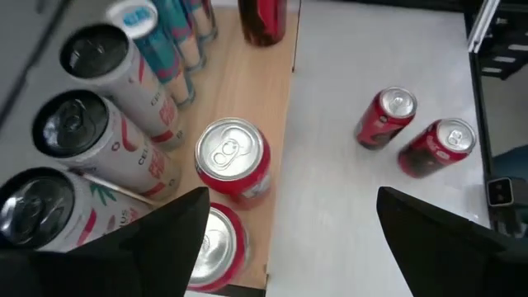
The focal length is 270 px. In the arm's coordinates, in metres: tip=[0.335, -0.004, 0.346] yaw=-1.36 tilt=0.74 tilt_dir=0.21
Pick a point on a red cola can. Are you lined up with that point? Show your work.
Red cola can: at (268, 21)
Where the gripper would land if it went straight down: (275, 245)
Gap right in the image ≈ -0.008 m
Gap up in the image ≈ 0.265 m
Image right, in the arm's axes = (cos(yaw), sin(yaw)) = (cos(-1.36), sin(-1.36)) = (0.209, -0.978)
Image up, in the arm's axes = (-sin(yaw), cos(yaw)) = (0.978, 0.209)
Move = gap right * image right + gap up * image up = -0.008 * (0.209, -0.978) + 0.265 * (0.978, 0.209) = (0.257, 0.063) m
Goal = tip + move = (0.335, -0.004) + (0.257, 0.063) = (0.592, 0.059) m
Distance to move = sqrt(0.257^2 + 0.063^2) = 0.265 m
Lined up (within 0.02 m)? 0.265 >= 0.02, so no
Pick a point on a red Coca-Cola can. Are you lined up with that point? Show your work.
Red Coca-Cola can: at (442, 145)
Where the gripper would land if it went straight down: (275, 245)
Gap right in the image ≈ 0.231 m
Gap up in the image ≈ 0.121 m
Image right, in the arm's axes = (cos(yaw), sin(yaw)) = (cos(-1.36), sin(-1.36)) = (0.209, -0.978)
Image up, in the arm's axes = (-sin(yaw), cos(yaw)) = (0.978, 0.209)
Move = gap right * image right + gap up * image up = 0.231 * (0.209, -0.978) + 0.121 * (0.978, 0.209) = (0.167, -0.201) m
Goal = tip + move = (0.335, -0.004) + (0.167, -0.201) = (0.502, -0.205) m
Distance to move = sqrt(0.167^2 + (-0.201)^2) = 0.261 m
Lined up (within 0.02 m)? 0.261 >= 0.02, so no
